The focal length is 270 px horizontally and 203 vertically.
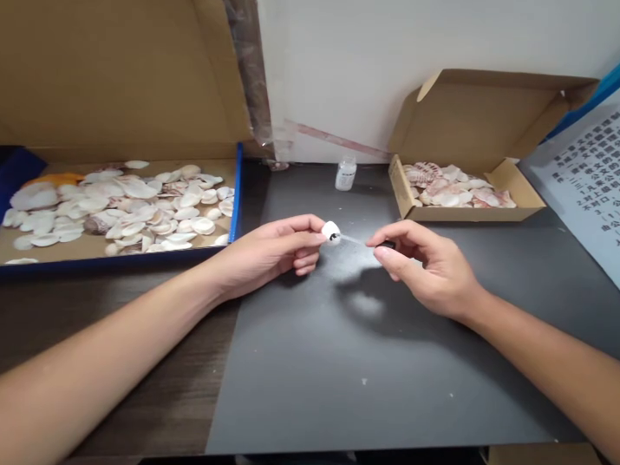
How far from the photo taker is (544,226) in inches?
13.63

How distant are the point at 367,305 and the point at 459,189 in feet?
0.802

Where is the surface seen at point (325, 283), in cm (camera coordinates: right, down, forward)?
(1.8, 7.0, 29.4)

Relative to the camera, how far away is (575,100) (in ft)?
0.828

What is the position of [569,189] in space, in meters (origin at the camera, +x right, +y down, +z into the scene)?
(0.354, -0.077, 0.330)

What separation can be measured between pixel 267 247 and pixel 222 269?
0.042 meters

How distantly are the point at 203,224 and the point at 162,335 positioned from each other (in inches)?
5.92

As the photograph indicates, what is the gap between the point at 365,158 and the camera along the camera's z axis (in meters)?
0.385

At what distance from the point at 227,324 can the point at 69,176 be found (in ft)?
1.055

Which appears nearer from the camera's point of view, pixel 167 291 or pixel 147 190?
pixel 167 291

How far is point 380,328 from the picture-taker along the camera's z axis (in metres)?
0.265

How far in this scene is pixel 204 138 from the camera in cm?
36.2

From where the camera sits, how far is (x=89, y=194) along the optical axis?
0.341 meters

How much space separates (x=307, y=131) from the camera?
13.20 inches

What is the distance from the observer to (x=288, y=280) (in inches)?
11.73

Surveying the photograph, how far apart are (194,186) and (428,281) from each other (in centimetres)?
30.2

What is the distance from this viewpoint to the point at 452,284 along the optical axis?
0.206m

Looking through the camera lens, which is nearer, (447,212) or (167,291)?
(167,291)

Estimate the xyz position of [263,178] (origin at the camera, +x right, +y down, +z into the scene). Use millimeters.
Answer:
(-65, -103, 391)

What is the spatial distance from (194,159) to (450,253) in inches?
14.33
